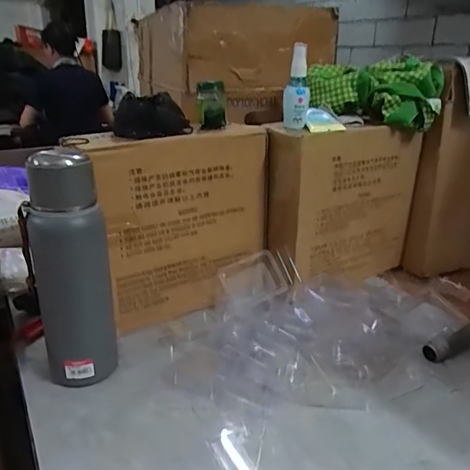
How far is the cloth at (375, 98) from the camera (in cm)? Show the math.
Endpoints: (306, 80), (441, 97)
True size ≈ 22.4 cm
Size in the image = sqrt((441 - 306)^2 + (97 - 80)^2) = 136 px
Focal length ≈ 450 px
Depth = focal length * true size / size in the image = 450 * 22.4 / 136 = 74.1 cm
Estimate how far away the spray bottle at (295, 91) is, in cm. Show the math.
Endpoints: (296, 42), (296, 129)
True size ≈ 13.1 cm
Size in the image = 129 - 42 = 87 px
Depth = focal length * true size / size in the image = 450 * 13.1 / 87 = 67.8 cm
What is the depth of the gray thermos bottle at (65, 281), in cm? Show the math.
Endpoints: (52, 149), (90, 385)
True size ≈ 28.2 cm
Size in the image = sqrt((90 - 52)^2 + (385 - 149)^2) = 239 px
Depth = focal length * true size / size in the image = 450 * 28.2 / 239 = 53.1 cm
